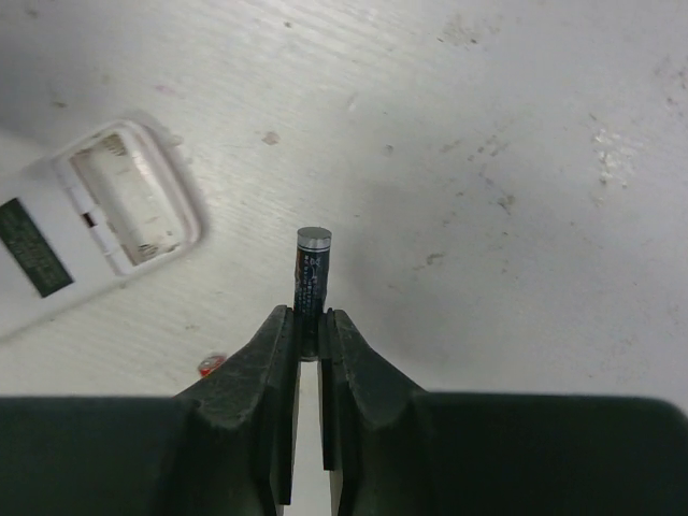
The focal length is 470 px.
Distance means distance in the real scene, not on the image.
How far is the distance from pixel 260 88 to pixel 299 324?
87 mm

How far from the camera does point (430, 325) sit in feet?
0.637

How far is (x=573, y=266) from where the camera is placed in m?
0.185

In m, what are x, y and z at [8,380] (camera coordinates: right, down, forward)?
(-0.158, 0.057, 0.208)

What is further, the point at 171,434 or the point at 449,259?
the point at 449,259

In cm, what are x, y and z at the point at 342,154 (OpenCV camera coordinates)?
(-0.1, -3.8, 17.3)

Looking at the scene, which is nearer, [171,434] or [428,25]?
[171,434]

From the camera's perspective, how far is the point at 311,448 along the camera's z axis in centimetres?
21.5

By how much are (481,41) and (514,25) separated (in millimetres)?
12

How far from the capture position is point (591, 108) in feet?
0.547

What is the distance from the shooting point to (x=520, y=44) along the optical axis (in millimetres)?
161

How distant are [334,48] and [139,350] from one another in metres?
0.149

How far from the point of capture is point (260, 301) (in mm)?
193

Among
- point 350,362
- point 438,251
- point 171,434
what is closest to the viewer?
point 171,434

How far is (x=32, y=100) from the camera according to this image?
169mm

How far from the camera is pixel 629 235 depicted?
181 mm

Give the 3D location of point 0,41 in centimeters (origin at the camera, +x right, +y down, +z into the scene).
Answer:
(-12.6, -8.0, 16.2)

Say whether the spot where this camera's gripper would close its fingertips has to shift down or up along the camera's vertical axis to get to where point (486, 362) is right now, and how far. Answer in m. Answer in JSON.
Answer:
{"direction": "down", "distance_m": 0.026}

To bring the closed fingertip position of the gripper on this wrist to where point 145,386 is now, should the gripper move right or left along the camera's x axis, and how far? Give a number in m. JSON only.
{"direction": "left", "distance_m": 0.079}

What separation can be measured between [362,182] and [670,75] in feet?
0.361

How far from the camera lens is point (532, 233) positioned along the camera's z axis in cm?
18.1

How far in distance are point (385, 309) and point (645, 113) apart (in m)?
0.116

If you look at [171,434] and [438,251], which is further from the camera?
[438,251]

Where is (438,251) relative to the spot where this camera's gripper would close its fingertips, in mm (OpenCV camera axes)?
(48, -21, 35)

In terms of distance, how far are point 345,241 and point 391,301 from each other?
31 millimetres

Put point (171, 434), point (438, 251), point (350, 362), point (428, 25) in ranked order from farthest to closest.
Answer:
1. point (438, 251)
2. point (428, 25)
3. point (350, 362)
4. point (171, 434)

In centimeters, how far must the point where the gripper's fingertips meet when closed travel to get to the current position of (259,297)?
4.9
